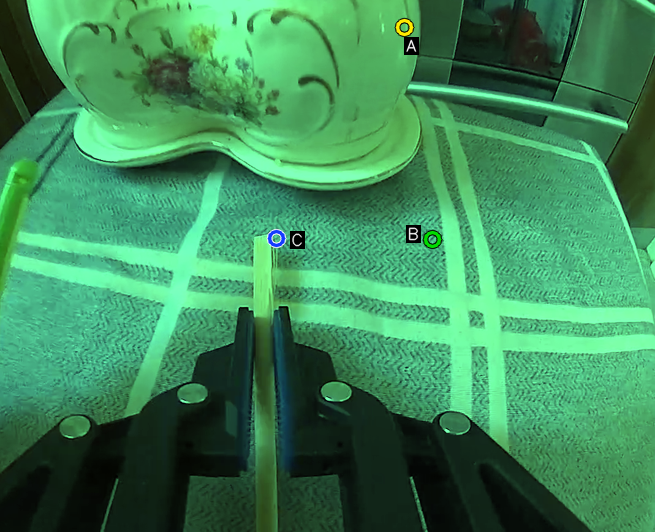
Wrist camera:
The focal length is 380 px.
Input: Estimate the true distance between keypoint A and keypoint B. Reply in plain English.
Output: The actual distance between keypoint A and keypoint B is close to 8.9 cm.
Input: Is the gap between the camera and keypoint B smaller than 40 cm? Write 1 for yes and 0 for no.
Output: 1
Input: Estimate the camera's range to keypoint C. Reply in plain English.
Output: Along the camera's viewing axis, keypoint C is 15.9 cm out.
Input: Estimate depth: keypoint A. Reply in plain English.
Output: The range from the camera to keypoint A is 11.1 cm.
